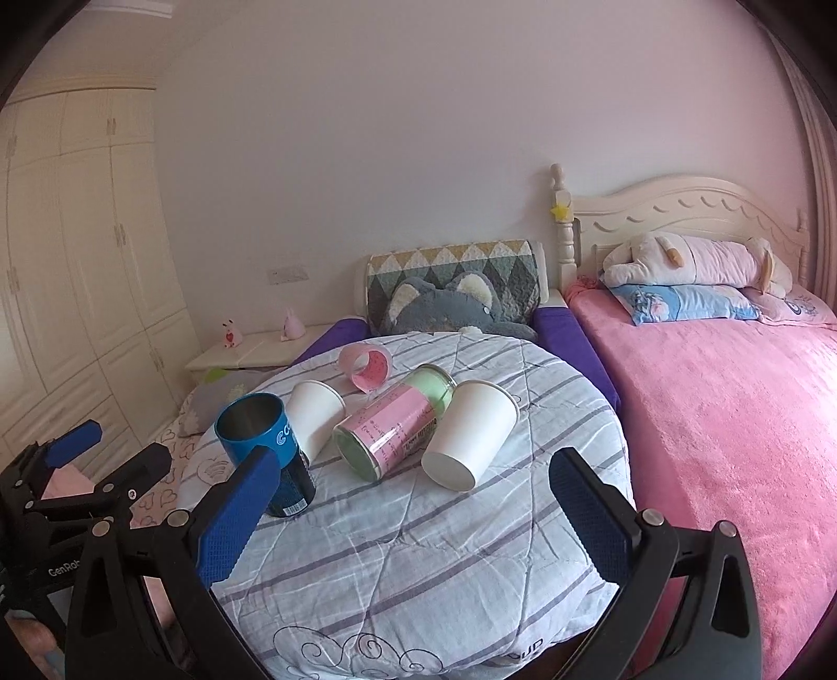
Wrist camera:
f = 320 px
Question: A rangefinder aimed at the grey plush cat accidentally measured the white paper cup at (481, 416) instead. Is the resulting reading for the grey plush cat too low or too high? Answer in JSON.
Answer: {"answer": "too low"}

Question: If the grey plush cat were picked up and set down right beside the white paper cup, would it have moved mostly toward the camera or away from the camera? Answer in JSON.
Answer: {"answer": "toward the camera"}

